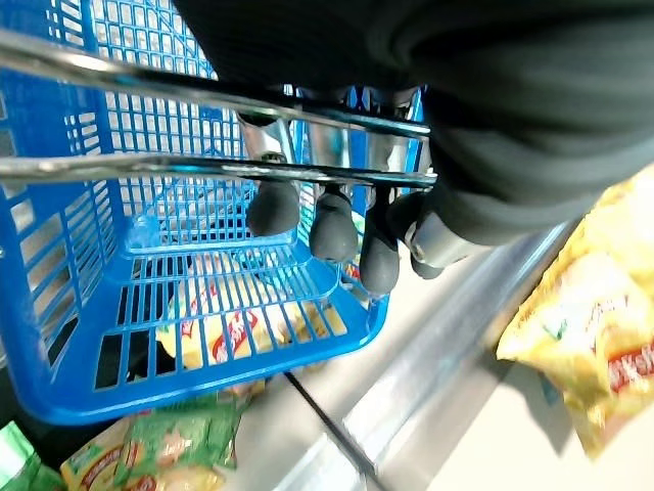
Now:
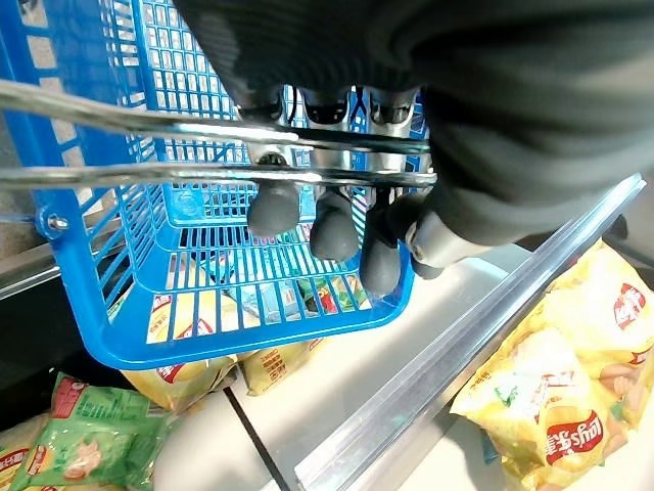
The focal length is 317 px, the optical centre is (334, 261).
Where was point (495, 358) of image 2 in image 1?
[537, 292]
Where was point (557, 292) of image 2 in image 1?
[598, 210]
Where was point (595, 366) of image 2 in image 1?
[652, 286]
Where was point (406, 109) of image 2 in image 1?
on the gripper
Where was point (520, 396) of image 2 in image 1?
[572, 328]
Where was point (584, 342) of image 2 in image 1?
[638, 260]
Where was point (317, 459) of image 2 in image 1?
[364, 412]
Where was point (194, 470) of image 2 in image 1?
[268, 444]
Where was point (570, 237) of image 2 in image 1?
hidden
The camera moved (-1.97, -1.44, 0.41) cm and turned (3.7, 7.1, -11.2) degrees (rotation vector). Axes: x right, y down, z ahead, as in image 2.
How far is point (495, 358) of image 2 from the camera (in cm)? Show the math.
In image 1: (537, 292)
Lens distortion: small
With the camera's turn undone = (537, 292) rotated by (-3.7, -7.1, 11.2) degrees = (477, 343)
Disparity in x = 477 - 495 = -18 px
Pixels from centre = 477 - 334 = 143 px
Depth = (focal length * move right - pixels from centre * move ahead) / disparity = (317 * (-1.97) - 143 * 0.41) / (-18) = (-624.49 - 58.63) / (-18) = -683.12 / (-18) = 38.0 cm
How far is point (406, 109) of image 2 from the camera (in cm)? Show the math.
In image 1: it moves with the camera, so can't triangulate
Depth by eye ≈ 11.8 cm
